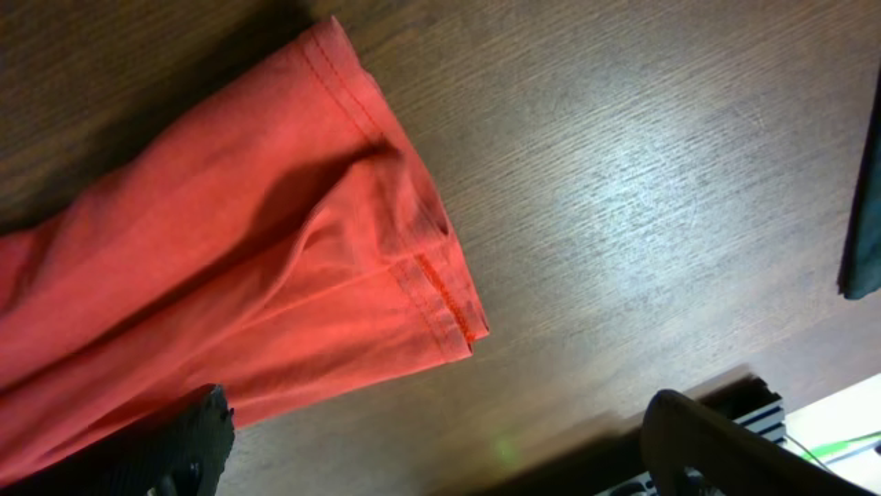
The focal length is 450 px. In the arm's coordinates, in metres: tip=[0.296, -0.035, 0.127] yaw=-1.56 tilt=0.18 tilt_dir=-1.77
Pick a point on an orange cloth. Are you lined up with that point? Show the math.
Orange cloth: at (249, 267)
Going straight down, the gripper lands at: (393, 211)
Gap right in the image ≈ -0.066 m
Gap up in the image ≈ -0.026 m
Image right, in the arm's axes = (cos(yaw), sin(yaw)) = (cos(-1.56), sin(-1.56)) = (0.011, -1.000)
Image up, in the arm's axes = (-sin(yaw), cos(yaw)) = (1.000, 0.011)
Move = gap right × image right + gap up × image up = -0.066 × (0.011, -1.000) + (-0.026) × (1.000, 0.011) = (-0.027, 0.066) m
Target = tip + move = (0.296, -0.035) + (-0.027, 0.066) = (0.269, 0.031) m
Distance to move = √((-0.027)² + 0.066²) = 0.071 m
Lined up (within 0.02 m)? 0.071 ≥ 0.02, so no
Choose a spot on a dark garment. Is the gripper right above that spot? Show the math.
Dark garment: at (861, 263)
Going straight down, the gripper lands at: (393, 211)
Gap right in the image ≈ 0.302 m
Gap up in the image ≈ -0.065 m
Image right, in the arm's axes = (cos(yaw), sin(yaw)) = (cos(-1.56), sin(-1.56)) = (0.011, -1.000)
Image up, in the arm's axes = (-sin(yaw), cos(yaw)) = (1.000, 0.011)
Move = gap right × image right + gap up × image up = 0.302 × (0.011, -1.000) + (-0.065) × (1.000, 0.011) = (-0.062, -0.303) m
Target = tip + move = (0.296, -0.035) + (-0.062, -0.303) = (0.234, -0.338) m
Distance to move = √((-0.062)² + (-0.303)²) = 0.309 m
Lined up (within 0.02 m)? 0.309 ≥ 0.02, so no
